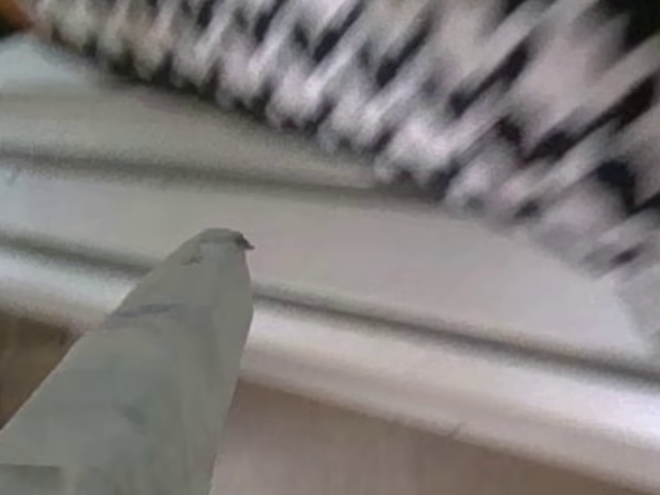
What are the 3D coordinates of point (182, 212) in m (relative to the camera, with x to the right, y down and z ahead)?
(-0.053, -0.012, 0.397)

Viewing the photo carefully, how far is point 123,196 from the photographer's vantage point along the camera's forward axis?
0.43 meters

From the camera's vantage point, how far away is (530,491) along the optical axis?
0.39 meters

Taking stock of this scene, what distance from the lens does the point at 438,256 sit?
30.8cm

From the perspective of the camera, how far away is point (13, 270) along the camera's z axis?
20.44 inches

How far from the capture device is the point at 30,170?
19.67 inches

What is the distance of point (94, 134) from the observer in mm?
454

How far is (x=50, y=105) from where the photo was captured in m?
0.49

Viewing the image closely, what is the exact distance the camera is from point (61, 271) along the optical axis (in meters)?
0.48

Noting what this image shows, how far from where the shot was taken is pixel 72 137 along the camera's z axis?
46.9 cm
